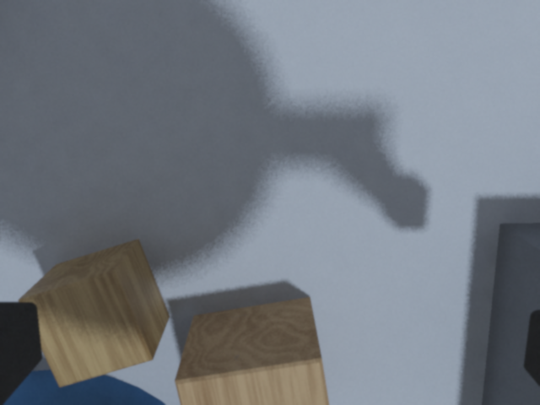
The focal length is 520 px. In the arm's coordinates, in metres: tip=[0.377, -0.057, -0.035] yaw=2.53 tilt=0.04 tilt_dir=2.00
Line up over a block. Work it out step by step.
Block: pixel (253, 357)
Spot straight below the gripper: (275, 239)
Gap right in the picture ≈ -0.006 m
Gap up in the picture ≈ -0.020 m
Picture right, in the arm's axes = (cos(yaw), sin(yaw)) = (cos(2.53), sin(2.53)) = (-0.819, 0.574)
Picture up, in the arm's axes = (-sin(yaw), cos(yaw)) = (-0.574, -0.819)
Move = gap right × picture right + gap up × picture up = -0.006 × (-0.819, 0.574) + (-0.020) × (-0.574, -0.819) = (0.016, 0.013) m
Target = tip + move = (0.377, -0.057) + (0.016, 0.013) = (0.393, -0.044) m
Distance to move = √(0.016² + 0.013²) = 0.021 m
Lined up to begin with (within 0.02 m)? 0.021 ≥ 0.02, so no
